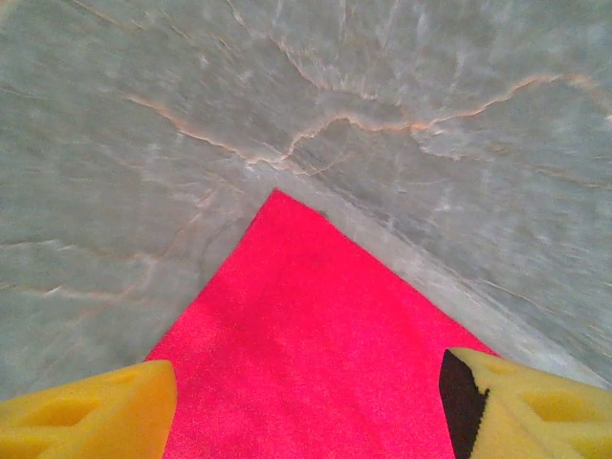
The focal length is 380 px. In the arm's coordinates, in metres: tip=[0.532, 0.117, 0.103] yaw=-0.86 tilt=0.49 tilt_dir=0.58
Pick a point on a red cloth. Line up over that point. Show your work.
Red cloth: pixel (304, 354)
Where the gripper would land: (296, 311)
Gap right in the image ≈ 0.004 m
Gap up in the image ≈ -0.020 m
Image right, in the arm's axes = (cos(yaw), sin(yaw)) = (cos(-0.86), sin(-0.86)) = (0.652, -0.758)
Image up, in the arm's axes = (-sin(yaw), cos(yaw)) = (0.758, 0.652)
Move = gap right × image right + gap up × image up = 0.004 × (0.652, -0.758) + (-0.020) × (0.758, 0.652) = (-0.013, -0.016) m
Goal = tip + move = (0.532, 0.117) + (-0.013, -0.016) = (0.519, 0.101) m
Length of the move = √((-0.013)² + (-0.016)²) = 0.021 m
Lined up before moving (within 0.02 m)? 0.021 ≥ 0.02, so no
